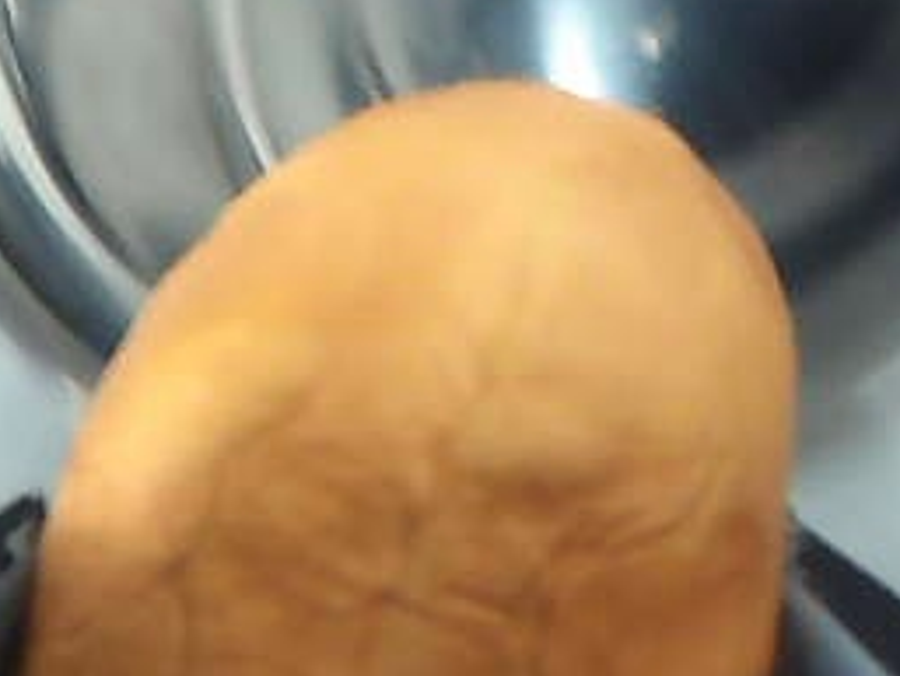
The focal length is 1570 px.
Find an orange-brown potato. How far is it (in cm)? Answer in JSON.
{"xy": [400, 646], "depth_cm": 9.0}
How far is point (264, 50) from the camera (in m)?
0.353
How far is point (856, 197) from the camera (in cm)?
31.9
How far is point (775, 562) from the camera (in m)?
0.107
